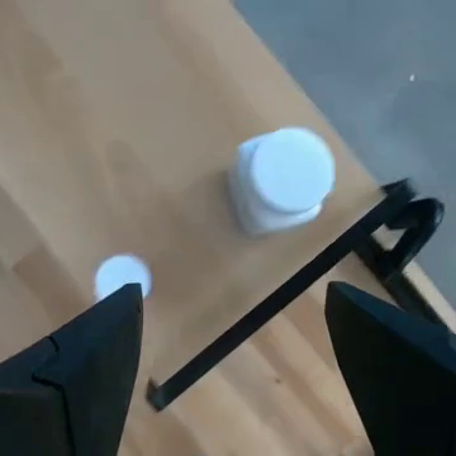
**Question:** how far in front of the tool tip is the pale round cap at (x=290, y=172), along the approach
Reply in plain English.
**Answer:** Measured along the approach axis, the fingertips are short of the pale round cap at (x=290, y=172) by 89 mm.

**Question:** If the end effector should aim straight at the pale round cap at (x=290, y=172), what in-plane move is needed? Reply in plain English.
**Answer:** Getting the TCP in line with the pale round cap at (x=290, y=172) takes 29 mm to the right and 14 mm up.

